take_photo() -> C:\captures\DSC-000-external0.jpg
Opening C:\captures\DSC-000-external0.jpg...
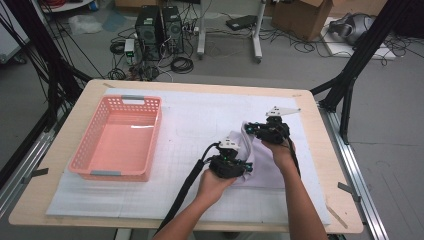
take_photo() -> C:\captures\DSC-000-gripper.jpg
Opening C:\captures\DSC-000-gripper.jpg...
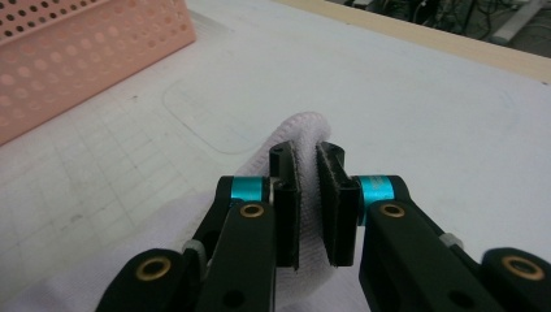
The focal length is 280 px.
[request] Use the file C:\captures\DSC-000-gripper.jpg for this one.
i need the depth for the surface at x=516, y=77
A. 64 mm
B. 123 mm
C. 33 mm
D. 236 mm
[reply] D
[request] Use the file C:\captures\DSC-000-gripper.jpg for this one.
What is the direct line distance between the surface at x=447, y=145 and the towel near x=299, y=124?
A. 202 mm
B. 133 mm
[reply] B
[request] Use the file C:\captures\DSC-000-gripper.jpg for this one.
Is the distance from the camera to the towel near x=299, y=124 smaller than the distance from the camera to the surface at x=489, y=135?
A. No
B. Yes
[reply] B
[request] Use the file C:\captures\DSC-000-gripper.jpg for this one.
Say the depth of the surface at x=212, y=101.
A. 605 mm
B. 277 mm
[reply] B
